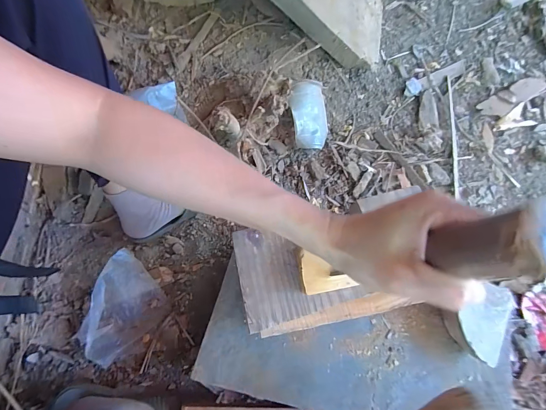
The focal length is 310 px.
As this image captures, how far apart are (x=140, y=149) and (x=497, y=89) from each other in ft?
2.915

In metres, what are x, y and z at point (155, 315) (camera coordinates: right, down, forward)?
(-0.209, 0.195, 0.549)

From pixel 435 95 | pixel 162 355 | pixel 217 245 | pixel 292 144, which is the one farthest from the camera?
pixel 435 95

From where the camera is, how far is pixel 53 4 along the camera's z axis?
30.2 cm

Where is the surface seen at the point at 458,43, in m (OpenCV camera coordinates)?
(0.479, -0.417, 0.813)

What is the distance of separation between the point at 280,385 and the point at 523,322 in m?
0.509

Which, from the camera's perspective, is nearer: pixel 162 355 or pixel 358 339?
pixel 358 339

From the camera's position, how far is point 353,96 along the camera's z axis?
2.454 ft

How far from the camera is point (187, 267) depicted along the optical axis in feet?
1.928

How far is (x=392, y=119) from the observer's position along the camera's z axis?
73.9cm

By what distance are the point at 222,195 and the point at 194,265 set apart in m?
0.385

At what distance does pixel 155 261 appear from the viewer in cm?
58.8

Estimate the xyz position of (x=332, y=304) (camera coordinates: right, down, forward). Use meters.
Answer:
(0.076, 0.126, 0.398)

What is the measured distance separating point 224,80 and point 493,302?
2.090 feet

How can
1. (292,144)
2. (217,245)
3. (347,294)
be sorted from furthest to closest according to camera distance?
(292,144) → (217,245) → (347,294)

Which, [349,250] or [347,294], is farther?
[347,294]

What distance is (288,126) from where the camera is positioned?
0.721 metres

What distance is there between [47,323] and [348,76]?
2.602 ft

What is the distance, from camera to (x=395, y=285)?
0.190m

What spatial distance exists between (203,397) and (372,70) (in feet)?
2.515

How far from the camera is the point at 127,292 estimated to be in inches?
21.24

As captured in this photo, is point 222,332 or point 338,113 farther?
point 338,113

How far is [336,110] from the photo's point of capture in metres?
0.736
